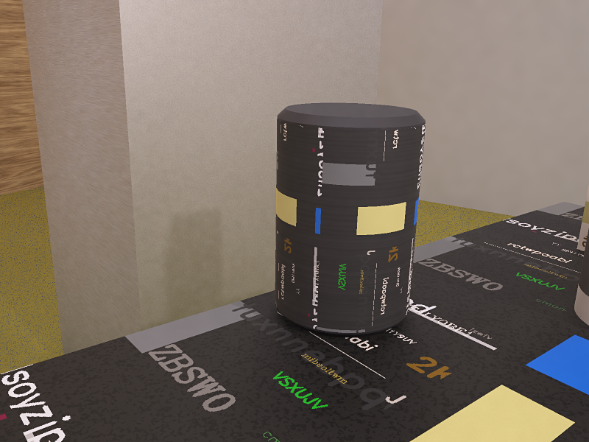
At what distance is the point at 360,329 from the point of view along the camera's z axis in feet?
0.908

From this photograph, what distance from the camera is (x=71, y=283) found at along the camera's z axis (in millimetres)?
1231

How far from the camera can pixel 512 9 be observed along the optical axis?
8.019 feet

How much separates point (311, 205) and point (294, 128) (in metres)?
0.037

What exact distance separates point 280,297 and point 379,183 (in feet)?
0.275

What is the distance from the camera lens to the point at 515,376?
25.2 centimetres

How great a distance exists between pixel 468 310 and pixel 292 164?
135 mm

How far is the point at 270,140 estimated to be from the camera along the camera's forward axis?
39.81 inches

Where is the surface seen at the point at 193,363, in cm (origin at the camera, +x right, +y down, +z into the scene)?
(-4.6, 6.5, 25.6)

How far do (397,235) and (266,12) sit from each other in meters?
0.766

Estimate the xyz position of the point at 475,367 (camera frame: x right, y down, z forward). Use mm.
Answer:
(83, 68, 258)

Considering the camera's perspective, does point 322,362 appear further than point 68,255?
No

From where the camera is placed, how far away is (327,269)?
0.879ft

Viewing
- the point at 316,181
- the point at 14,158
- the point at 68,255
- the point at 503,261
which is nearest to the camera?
the point at 316,181

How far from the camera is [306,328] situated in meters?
0.282

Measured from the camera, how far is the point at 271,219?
105.8cm

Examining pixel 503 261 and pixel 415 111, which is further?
pixel 503 261
